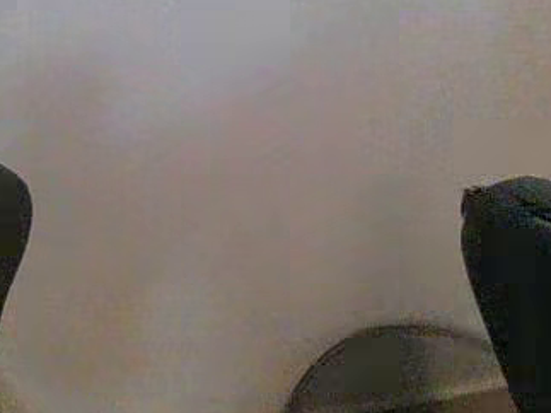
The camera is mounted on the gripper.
Is point (x=176, y=69) more distant from the camera than 60 centimeters?

Nope

How much distance separates the camera from point (x=545, y=345)? Round it.

9 centimeters

How far is point (x=531, y=238) from where the picture was taken? Round it.

9 centimeters

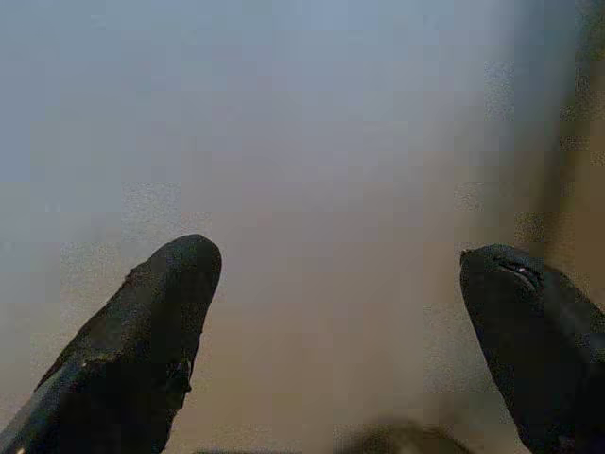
Is point (x=485, y=281) more distant from the camera than 22 centimeters?

Nope

How much distance separates the camera from point (x=499, y=323)? Round it.

8 centimeters

How far is point (x=131, y=209) from where the picture was taken? Round it.

24 centimeters

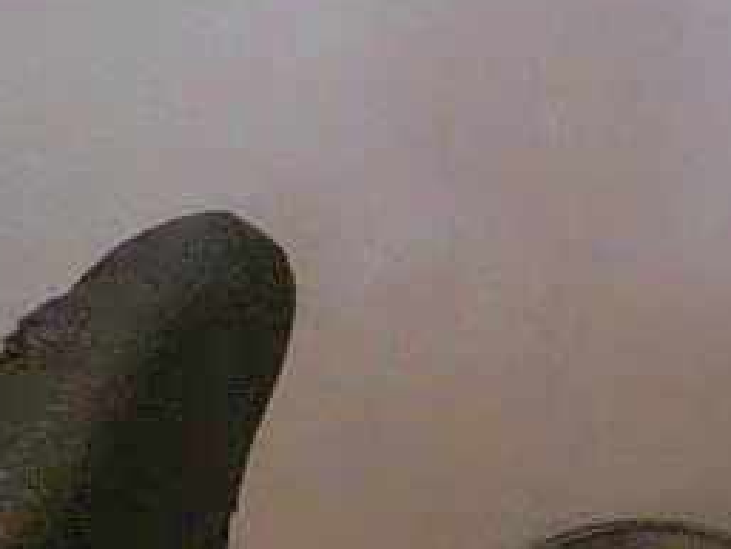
Is point (x=83, y=100) more distant from the camera than 30 centimeters?

Yep

How much distance separates the camera from point (x=112, y=294)? Round it.

9 centimeters

How far is point (x=246, y=237) from where the picture was taken? Round it.

10 centimeters

